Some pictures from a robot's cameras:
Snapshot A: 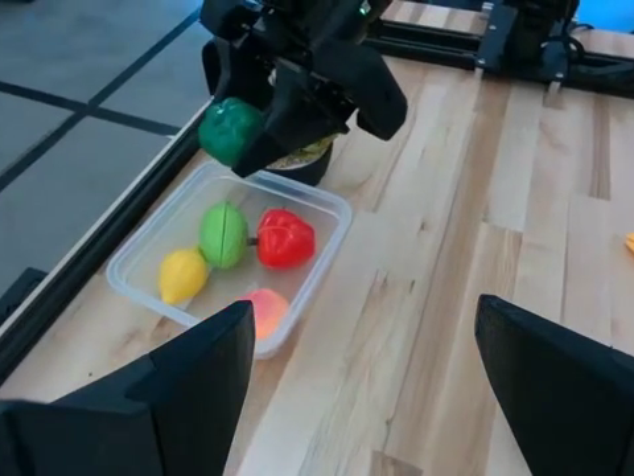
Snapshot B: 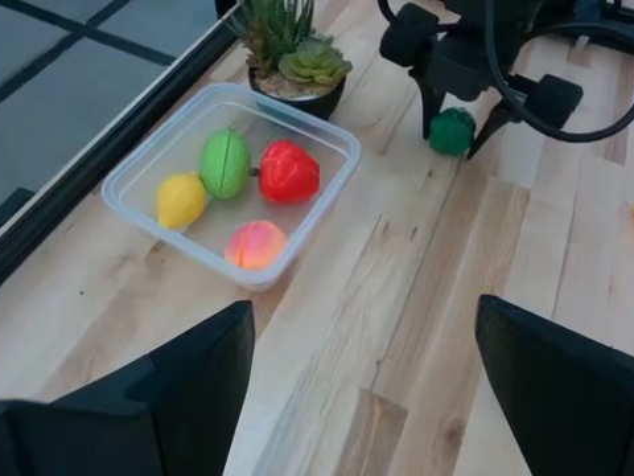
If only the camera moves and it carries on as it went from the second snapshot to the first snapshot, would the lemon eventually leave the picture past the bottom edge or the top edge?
the bottom edge
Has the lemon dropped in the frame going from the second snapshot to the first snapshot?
yes
